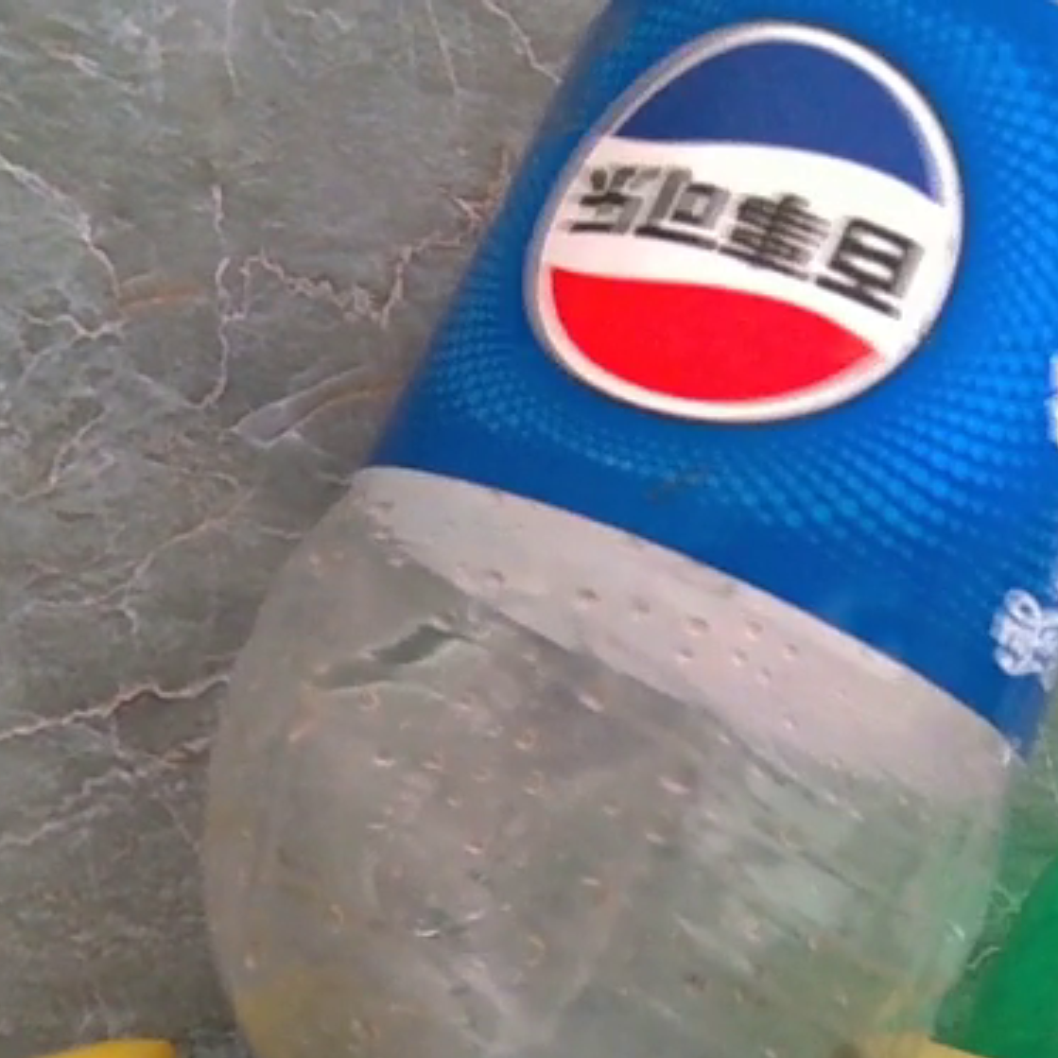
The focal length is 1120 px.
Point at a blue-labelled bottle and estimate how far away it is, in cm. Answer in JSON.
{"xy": [642, 693], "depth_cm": 6.7}
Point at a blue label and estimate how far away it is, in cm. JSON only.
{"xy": [835, 296], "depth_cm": 7.0}
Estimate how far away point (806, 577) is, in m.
0.067
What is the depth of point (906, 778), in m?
0.067
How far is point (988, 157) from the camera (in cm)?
7.1
